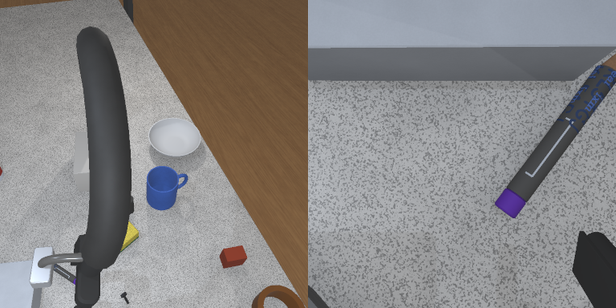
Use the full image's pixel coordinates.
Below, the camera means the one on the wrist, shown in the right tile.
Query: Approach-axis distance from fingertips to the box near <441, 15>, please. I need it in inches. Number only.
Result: 3.1
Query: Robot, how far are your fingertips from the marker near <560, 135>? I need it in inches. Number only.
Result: 4.8
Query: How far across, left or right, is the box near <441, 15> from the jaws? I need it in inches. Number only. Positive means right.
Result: 0.2
